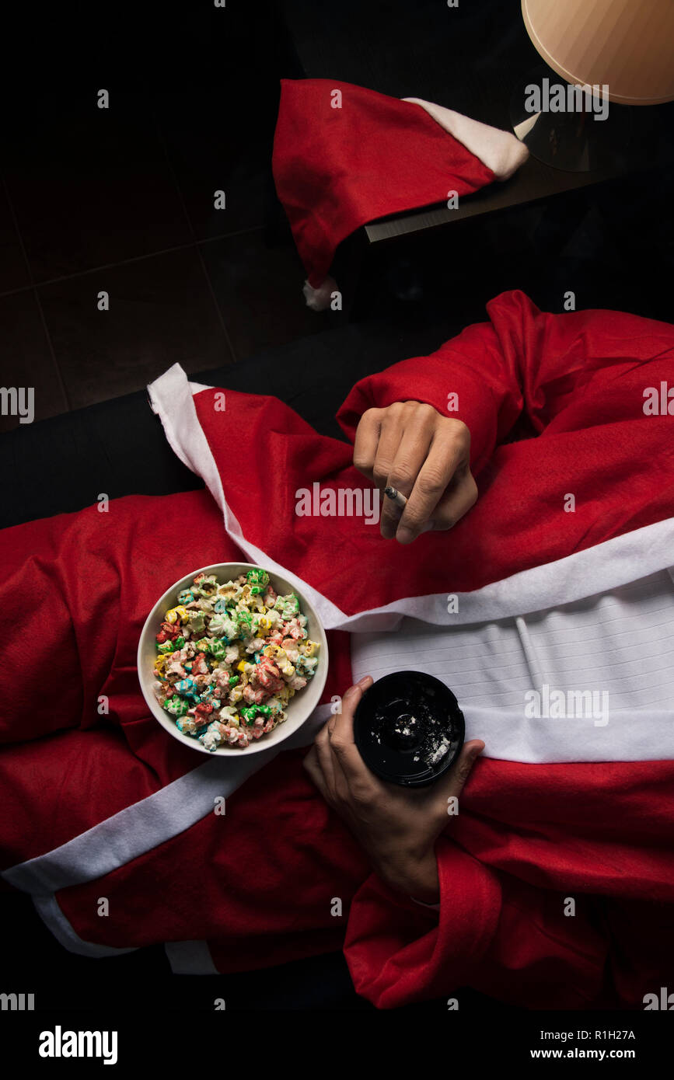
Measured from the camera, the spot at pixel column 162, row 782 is 0.931 m away.
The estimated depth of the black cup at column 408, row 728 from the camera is 0.887 m.
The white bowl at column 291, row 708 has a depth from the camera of 0.880 m.
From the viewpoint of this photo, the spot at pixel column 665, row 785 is 0.850 m away.
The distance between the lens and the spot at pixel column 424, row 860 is 0.904 m.
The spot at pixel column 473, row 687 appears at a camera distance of 0.931 m.
